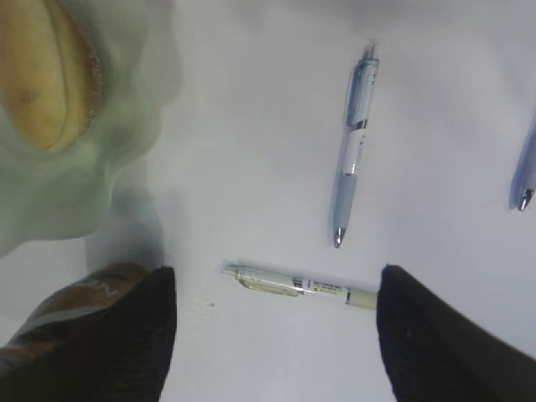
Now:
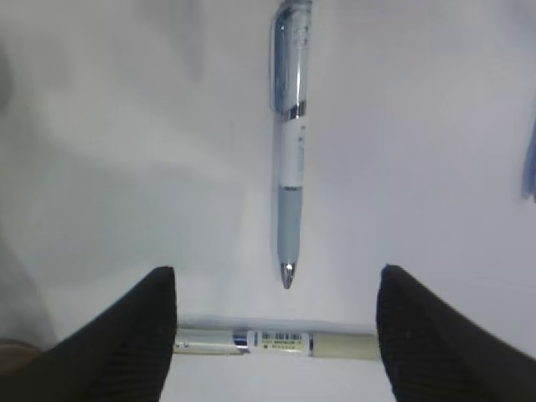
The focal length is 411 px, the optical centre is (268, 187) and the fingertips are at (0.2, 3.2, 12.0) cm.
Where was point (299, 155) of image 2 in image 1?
[358, 153]
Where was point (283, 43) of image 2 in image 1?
[358, 84]
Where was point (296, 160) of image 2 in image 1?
[356, 156]
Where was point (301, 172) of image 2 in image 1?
[358, 164]
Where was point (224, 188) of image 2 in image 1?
[302, 172]
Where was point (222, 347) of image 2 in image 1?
[284, 287]
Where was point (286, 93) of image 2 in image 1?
[355, 114]
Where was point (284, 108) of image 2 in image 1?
[352, 123]
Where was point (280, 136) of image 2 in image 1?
[347, 140]
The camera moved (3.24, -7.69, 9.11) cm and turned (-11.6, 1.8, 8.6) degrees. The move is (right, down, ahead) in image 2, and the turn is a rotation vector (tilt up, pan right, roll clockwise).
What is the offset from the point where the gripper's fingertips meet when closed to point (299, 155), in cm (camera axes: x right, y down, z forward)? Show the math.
Match in image 1: (358, 153)
Lens distortion: small
Corrected for the turn = (358, 153) rotated by (11.6, -1.8, -8.6) degrees = (335, 55)
Parallax in y = 55 - 155 = -100 px
Pixels from centre = 55 - 187 = -132 px
Depth = (focal length * move down - pixels from centre * move ahead) / parallax = (411 * (-7.69) - (-132) * 9.11) / (-100) = (-3160.59 - (-1202.52)) / (-100) = -1958.07 / (-100) = 19.6 cm
Right of the camera = (x - centre x) * depth / focal length = (299 - 268) * 19.6 / 411 = 1.5 cm
Down from the camera = (y - centre y) * depth / focal length = (155 - 187) * 19.6 / 411 = -1.5 cm
Offset = (right, down, depth) - fingertips = (1.5, -1.5, 19.6) - (0.2, 3.2, 12.0) = (1.3, -4.7, 7.6) cm
Between the fingers? no
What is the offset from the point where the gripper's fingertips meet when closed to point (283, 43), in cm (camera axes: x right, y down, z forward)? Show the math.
Match in image 1: (358, 84)
Lens distortion: small
Corrected for the turn = (358, 84) rotated by (11.6, -1.8, -8.6) degrees = (327, -22)
Parallax in y = -22 - 43 = -65 px
Pixels from centre = -22 - 187 = -209 px
Depth = (focal length * move down - pixels from centre * move ahead) / parallax = (411 * (-7.69) - (-209) * 9.11) / (-65) = (-3160.59 - (-1903.99)) / (-65) = -1256.6 / (-65) = 19.3 cm
Right of the camera = (x - centre x) * depth / focal length = (283 - 268) * 19.3 / 411 = 0.7 cm
Down from the camera = (y - centre y) * depth / focal length = (43 - 187) * 19.3 / 411 = -6.8 cm
Offset = (right, down, depth) - fingertips = (0.7, -6.8, 19.3) - (0.2, 3.2, 12.0) = (0.5, -10.0, 7.3) cm
Between the fingers? no
